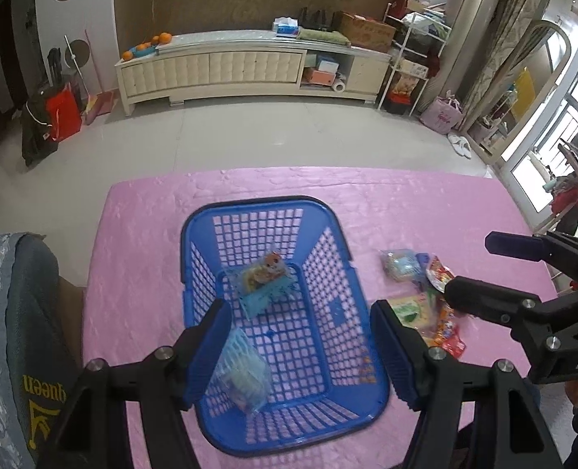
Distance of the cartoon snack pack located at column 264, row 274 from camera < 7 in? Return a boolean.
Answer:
false
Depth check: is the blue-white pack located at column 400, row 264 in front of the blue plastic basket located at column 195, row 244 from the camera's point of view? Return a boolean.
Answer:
false
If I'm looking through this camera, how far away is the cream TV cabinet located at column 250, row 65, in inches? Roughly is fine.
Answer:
approximately 46 in
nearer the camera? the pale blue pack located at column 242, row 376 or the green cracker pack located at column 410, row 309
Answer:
the pale blue pack
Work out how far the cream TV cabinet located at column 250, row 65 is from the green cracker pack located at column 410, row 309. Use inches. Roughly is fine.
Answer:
approximately 55 in
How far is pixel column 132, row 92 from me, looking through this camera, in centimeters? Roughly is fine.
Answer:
approximately 109 cm
